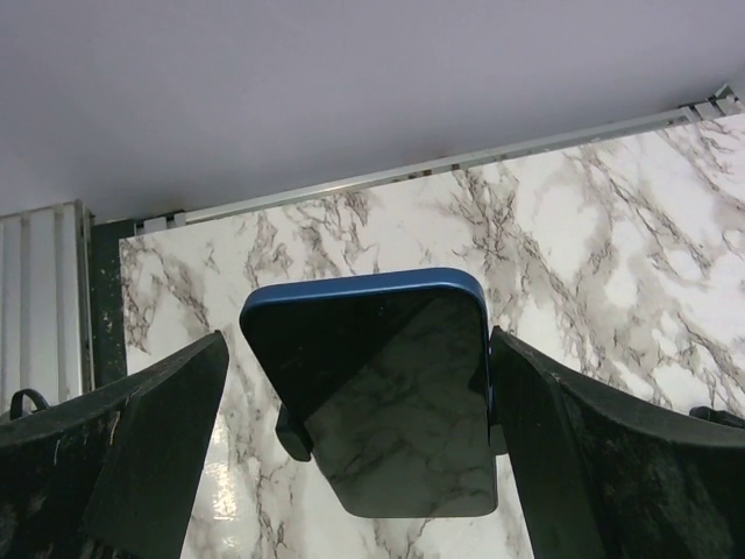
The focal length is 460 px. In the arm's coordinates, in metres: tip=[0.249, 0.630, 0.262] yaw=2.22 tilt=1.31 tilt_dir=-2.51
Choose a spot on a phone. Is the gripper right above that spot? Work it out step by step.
Phone: at (374, 360)
Spot straight below the gripper: (356, 342)
Error right in the image ~ 0.005 m
Error up in the image ~ -0.009 m
Image right, in the arm's axes = (cos(yaw), sin(yaw)) = (cos(2.22), sin(2.22)) = (-0.605, 0.797)
Image up, in the arm's axes = (-sin(yaw), cos(yaw)) = (-0.797, -0.605)
Move = error right * image right + error up * image up = 0.005 * (-0.605, 0.797) + (-0.009) * (-0.797, -0.605) = (0.004, 0.009) m
New position = tip + move = (0.249, 0.630) + (0.004, 0.009) = (0.253, 0.639) m
Length of the move = sqrt(0.004**2 + 0.009**2) = 0.010 m
Lined up (within 0.02 m)? 0.010 < 0.02, so yes
